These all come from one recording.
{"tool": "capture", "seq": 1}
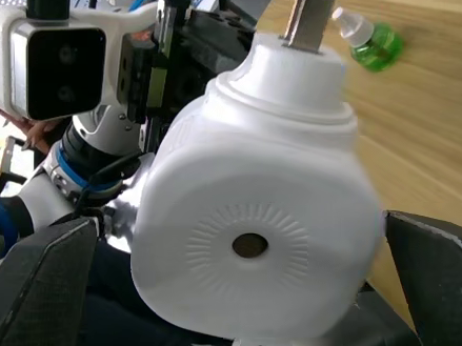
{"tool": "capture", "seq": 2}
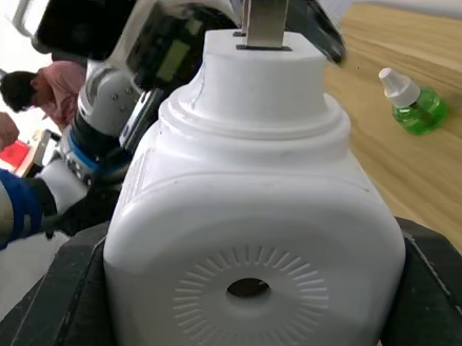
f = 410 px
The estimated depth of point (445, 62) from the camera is 46.2 centimeters.
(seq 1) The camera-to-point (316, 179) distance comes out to 8.5 centimeters.
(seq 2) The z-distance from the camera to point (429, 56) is 48.5 centimeters.
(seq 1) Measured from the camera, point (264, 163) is 8.3 centimeters away.
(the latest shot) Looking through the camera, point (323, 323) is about 8.2 centimeters away.
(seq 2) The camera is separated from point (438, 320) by 6.7 centimeters.
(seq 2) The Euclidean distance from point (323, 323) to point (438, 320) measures 2.2 centimeters.
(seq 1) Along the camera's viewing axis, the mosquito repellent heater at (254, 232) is 9.4 centimeters out.
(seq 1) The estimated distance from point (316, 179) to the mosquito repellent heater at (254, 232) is 2.0 centimeters.
